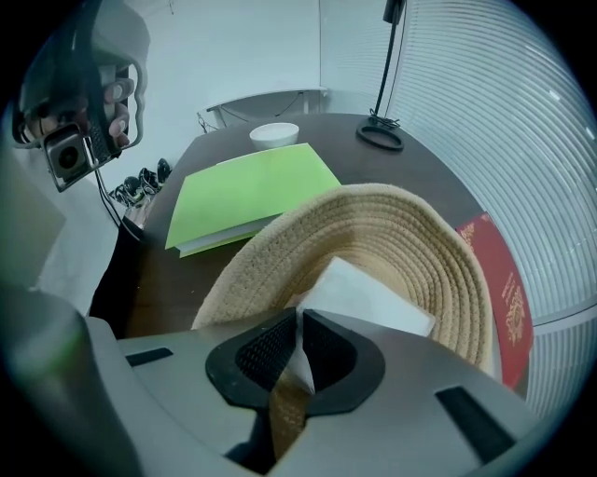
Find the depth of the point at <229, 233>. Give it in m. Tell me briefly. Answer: Somewhere near 0.15 meters.
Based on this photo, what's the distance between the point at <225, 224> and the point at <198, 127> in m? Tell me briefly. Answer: I get 1.61 meters.
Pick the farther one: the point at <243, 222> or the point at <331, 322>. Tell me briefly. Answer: The point at <243, 222> is the farther one.
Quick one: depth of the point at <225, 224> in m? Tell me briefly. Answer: Estimated at 0.14 meters.
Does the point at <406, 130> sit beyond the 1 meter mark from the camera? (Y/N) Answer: N.
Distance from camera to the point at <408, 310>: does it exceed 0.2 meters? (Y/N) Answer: N.
